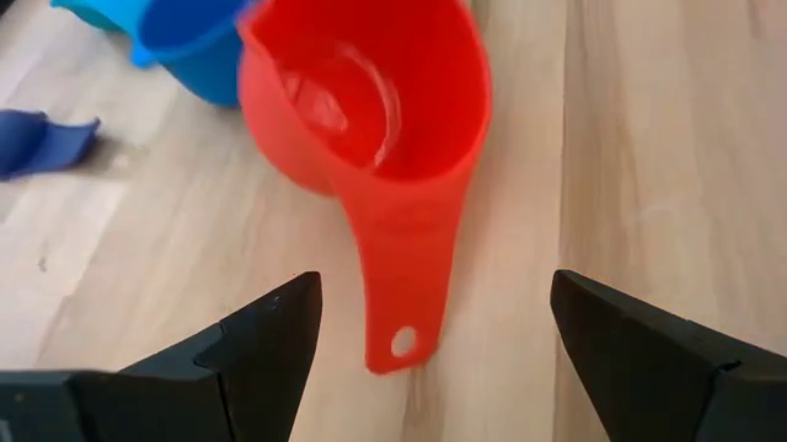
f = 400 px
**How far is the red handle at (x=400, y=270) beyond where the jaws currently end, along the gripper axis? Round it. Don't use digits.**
Two centimetres.

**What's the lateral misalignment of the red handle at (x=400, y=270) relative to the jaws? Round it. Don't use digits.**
Left by one centimetre.

